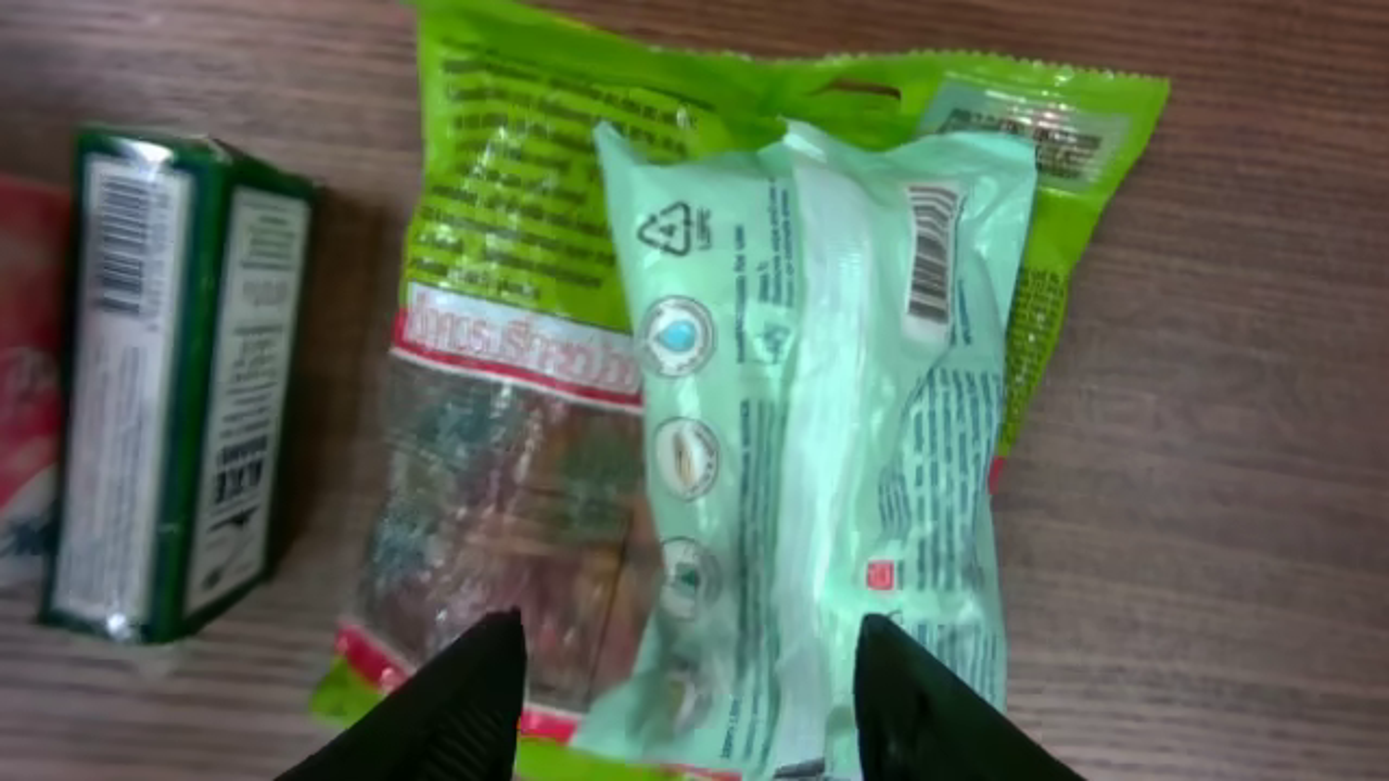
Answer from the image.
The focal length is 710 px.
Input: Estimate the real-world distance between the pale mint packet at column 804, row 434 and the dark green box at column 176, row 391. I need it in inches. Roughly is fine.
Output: around 4 in
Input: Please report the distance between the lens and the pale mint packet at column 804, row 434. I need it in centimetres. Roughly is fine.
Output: around 11 cm
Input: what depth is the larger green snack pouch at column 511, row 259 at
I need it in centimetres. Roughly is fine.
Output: around 13 cm
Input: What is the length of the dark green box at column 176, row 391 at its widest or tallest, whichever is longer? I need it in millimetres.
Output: around 92 mm
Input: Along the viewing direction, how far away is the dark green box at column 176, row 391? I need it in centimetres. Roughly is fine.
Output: around 12 cm
